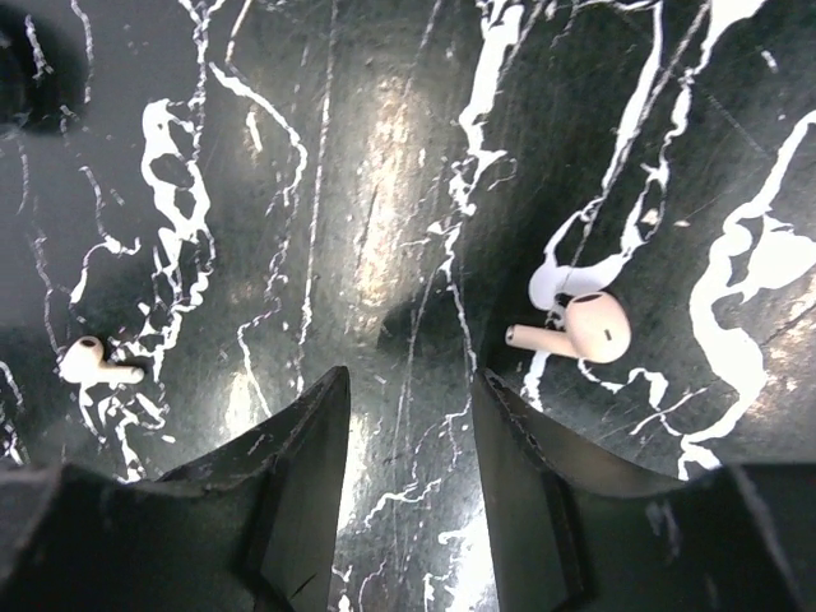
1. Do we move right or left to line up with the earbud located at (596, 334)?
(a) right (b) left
(a)
